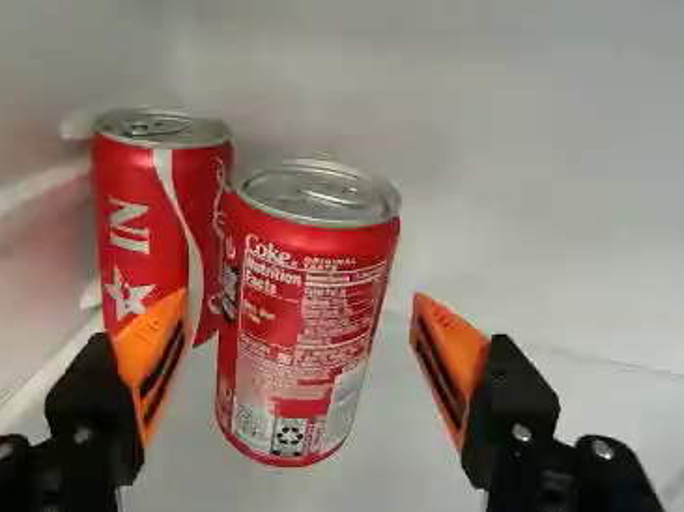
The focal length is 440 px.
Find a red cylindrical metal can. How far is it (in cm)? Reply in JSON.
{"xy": [313, 223], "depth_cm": 12.8}
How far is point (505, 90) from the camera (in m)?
0.221
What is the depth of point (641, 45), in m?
0.203
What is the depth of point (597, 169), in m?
0.227
